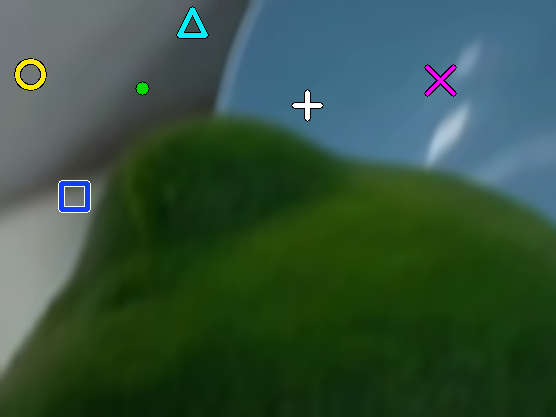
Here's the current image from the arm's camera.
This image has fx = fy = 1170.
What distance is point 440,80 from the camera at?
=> Roughly 391 mm.
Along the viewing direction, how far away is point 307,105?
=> Roughly 367 mm.
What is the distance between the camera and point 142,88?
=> Roughly 399 mm.
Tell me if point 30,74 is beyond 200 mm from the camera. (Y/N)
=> Y.
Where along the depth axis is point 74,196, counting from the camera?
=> Roughly 409 mm.
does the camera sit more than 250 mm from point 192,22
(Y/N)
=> Y.
